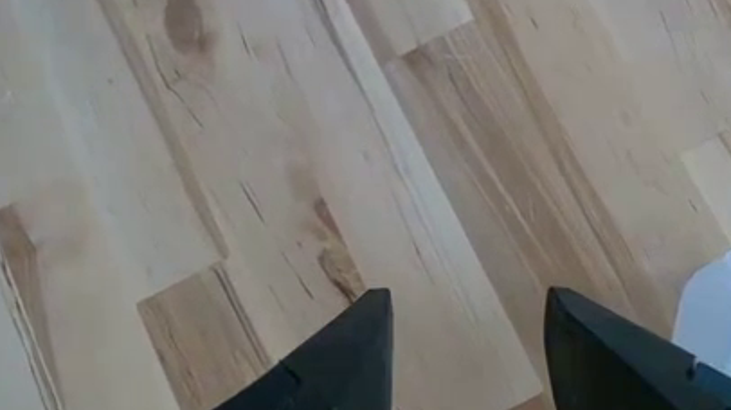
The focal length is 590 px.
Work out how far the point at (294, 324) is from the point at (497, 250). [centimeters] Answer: 8.5
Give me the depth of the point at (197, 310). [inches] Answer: 9.5
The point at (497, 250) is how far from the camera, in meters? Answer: 0.224
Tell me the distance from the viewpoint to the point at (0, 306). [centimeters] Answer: 25.7
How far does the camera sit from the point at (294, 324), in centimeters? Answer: 23.4
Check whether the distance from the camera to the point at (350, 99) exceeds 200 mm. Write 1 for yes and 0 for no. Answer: 1
